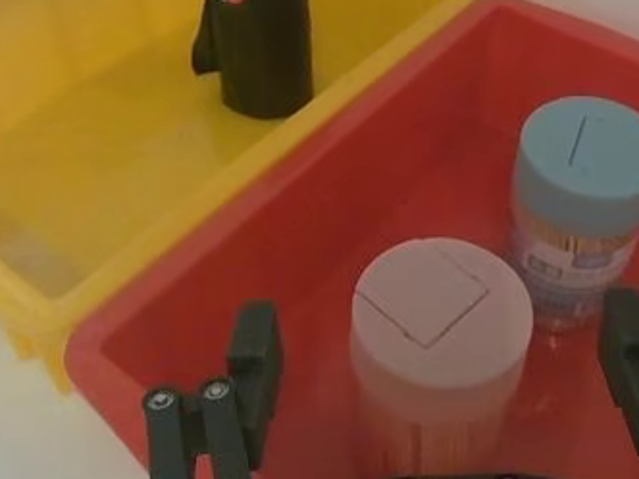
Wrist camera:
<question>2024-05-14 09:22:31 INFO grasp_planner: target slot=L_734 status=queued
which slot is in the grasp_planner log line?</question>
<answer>Slot L_734</answer>
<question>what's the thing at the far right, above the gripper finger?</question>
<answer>It's a small clear jar with a blue-grey lid and a label on its side.</answer>
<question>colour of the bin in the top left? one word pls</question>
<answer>Yellow</answer>
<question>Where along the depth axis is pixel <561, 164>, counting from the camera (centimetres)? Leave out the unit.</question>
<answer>23.7</answer>
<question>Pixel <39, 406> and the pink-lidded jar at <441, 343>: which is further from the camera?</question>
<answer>pixel <39, 406></answer>
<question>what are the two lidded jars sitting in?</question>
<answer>They're sitting inside a red plastic bin.</answer>
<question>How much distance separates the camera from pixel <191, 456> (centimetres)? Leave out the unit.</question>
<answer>14.9</answer>
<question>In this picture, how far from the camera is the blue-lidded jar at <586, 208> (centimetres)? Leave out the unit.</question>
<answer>23.3</answer>
